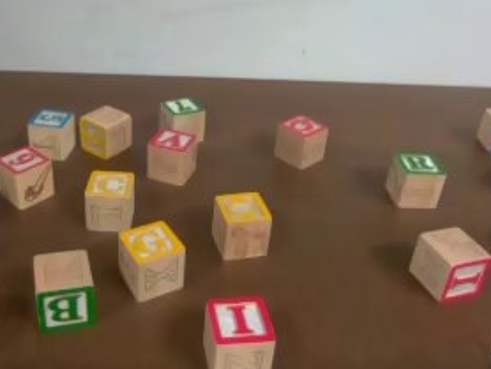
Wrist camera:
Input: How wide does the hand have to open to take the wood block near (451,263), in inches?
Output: Probably around 1.9 in.
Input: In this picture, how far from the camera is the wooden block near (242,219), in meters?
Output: Close to 0.359 m.
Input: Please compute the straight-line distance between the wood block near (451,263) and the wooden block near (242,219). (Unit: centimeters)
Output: Approximately 12.3 cm.
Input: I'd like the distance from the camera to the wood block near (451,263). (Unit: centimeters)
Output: Maybe 33.1 cm.
